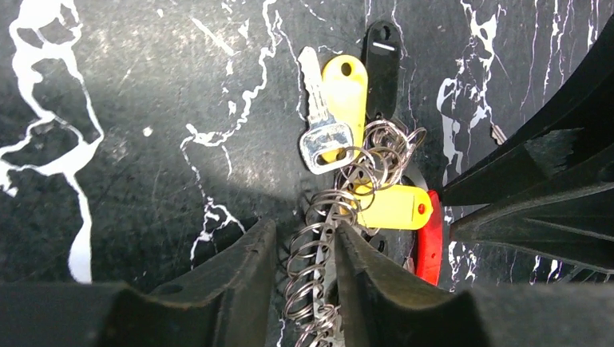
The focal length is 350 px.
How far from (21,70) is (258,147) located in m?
0.08

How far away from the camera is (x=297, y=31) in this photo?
143 mm

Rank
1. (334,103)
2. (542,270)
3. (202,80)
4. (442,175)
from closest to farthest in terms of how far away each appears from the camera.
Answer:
(202,80)
(334,103)
(442,175)
(542,270)

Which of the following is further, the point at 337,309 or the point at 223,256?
the point at 337,309

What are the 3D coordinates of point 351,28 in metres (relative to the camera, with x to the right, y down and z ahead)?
(0.020, -0.065, 0.157)

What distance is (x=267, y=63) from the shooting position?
138 mm

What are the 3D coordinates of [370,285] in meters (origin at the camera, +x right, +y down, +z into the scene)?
(0.014, 0.025, 0.075)

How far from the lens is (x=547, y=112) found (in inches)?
6.78

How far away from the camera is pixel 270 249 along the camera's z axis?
0.13 meters

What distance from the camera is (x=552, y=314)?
3.1cm

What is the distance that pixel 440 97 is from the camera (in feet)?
0.65

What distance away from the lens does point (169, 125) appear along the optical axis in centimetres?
12.2

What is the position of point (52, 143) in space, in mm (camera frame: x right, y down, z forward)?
(-77, -9, 104)

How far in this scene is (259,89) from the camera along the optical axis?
5.43 inches

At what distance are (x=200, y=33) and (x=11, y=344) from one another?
0.11m

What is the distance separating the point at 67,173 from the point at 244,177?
0.06 metres

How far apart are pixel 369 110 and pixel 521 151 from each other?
0.276 feet

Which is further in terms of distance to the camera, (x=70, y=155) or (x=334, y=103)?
(x=334, y=103)

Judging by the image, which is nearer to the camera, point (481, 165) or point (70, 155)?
point (70, 155)

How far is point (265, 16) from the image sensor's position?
0.13 m

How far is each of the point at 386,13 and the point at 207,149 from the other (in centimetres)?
10.7

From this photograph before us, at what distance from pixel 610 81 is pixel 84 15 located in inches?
8.09

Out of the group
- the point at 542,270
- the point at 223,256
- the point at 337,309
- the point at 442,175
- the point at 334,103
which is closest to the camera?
the point at 223,256
